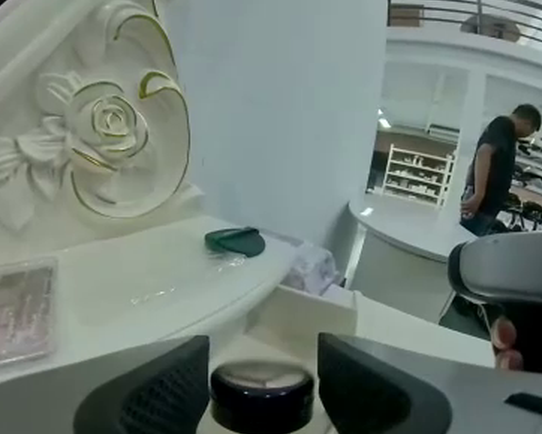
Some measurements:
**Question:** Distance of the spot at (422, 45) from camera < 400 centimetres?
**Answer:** yes

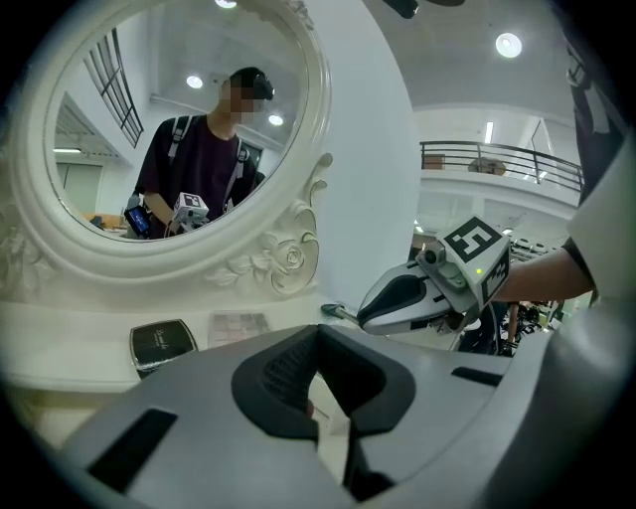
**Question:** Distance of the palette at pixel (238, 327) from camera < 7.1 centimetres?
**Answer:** no

